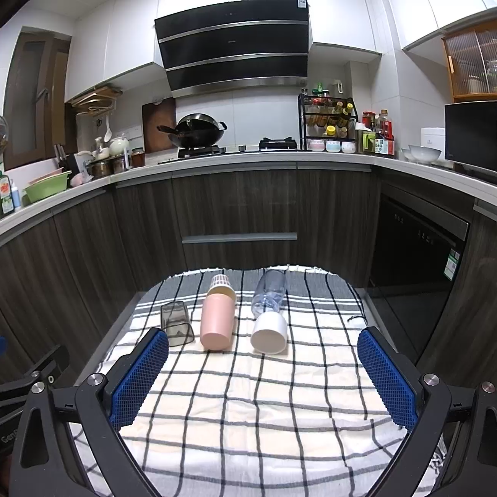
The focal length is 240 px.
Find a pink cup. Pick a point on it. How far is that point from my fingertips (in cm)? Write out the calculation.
Where the fingertips would meet: at (264, 328), depth ≈ 12.9 cm
Pink cup: at (220, 306), depth ≈ 47.9 cm
Forward = object depth - fingertip depth = 47.9 - 12.9 = 35.0 cm
Right of the fingertips ≈ -9.0 cm
Down from the fingertips ≈ 5.3 cm
Straight-line distance = √(forward² + right² + down²) = √(35.0² + (-9.0)² + 5.3²) = 36.5 cm
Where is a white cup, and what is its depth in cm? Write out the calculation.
Position in the image: (268, 337)
Edge pixels: (253, 331), (287, 333)
Apparent span = √((287 - 253)² + (333 - 331)²) = 34 px
Actual span ≈ 6.3 cm
Distance from the camera = focal length × actual span / apparent span = 240 × 6.3 / 34 = 44.5 cm
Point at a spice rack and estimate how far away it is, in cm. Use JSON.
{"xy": [304, 101], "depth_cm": 115.9}
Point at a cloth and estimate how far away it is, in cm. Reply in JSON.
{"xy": [239, 421], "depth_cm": 30.3}
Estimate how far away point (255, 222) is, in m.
1.12
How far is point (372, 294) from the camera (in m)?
1.16
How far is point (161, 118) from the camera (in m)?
1.32
